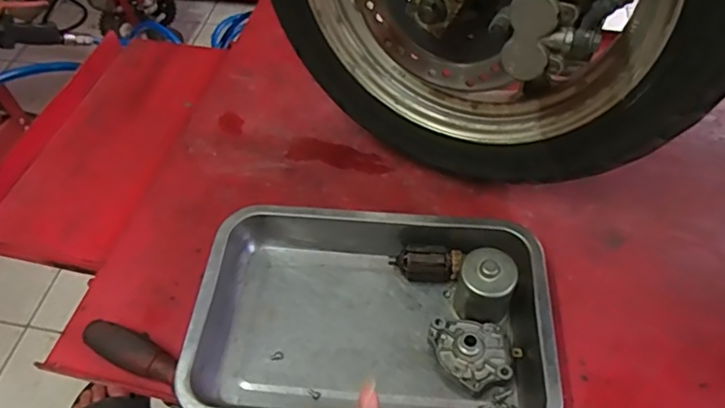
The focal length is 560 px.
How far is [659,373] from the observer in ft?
1.644

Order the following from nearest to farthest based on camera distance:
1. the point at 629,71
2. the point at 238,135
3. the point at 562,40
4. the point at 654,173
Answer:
the point at 562,40 < the point at 629,71 < the point at 654,173 < the point at 238,135

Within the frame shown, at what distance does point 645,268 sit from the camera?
0.561 metres

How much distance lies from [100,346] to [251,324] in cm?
13.4

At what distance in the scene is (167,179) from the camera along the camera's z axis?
645 millimetres

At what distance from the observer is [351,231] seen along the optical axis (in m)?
0.574

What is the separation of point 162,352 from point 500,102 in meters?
0.399

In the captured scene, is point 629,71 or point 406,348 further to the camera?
point 406,348

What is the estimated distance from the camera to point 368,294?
546 millimetres

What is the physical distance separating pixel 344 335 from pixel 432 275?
3.99 inches

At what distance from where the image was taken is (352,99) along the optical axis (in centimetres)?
61.1

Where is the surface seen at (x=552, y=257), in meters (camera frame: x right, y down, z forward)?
(0.192, 0.054, 0.566)

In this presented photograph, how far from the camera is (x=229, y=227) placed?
1.786 ft

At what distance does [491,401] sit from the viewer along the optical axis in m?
0.481

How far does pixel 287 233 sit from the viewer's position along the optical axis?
58.0 cm

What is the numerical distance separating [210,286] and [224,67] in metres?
0.372

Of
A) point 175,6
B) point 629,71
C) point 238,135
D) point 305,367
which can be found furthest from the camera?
point 175,6

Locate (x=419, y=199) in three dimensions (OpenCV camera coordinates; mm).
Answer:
(63, -5, 625)

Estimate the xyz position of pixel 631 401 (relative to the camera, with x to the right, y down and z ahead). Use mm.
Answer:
(234, 172, 487)

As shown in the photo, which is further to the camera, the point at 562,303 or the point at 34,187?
the point at 34,187

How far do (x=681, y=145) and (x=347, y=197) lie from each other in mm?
389

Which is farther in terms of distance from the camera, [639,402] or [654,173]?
[654,173]

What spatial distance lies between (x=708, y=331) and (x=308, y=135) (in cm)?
46.8
